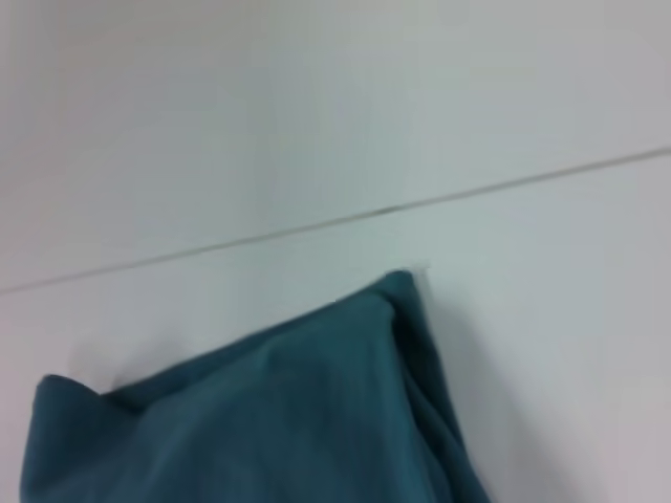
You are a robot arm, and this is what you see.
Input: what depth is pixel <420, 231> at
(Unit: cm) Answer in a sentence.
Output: The photo places pixel <420, 231> at a depth of 35.8 cm.
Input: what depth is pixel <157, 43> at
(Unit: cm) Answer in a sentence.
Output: The photo places pixel <157, 43> at a depth of 58.5 cm.
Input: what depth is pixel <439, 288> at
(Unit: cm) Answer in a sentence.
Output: The photo places pixel <439, 288> at a depth of 33.5 cm.
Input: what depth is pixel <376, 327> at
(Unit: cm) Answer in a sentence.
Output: The photo places pixel <376, 327> at a depth of 30.8 cm.
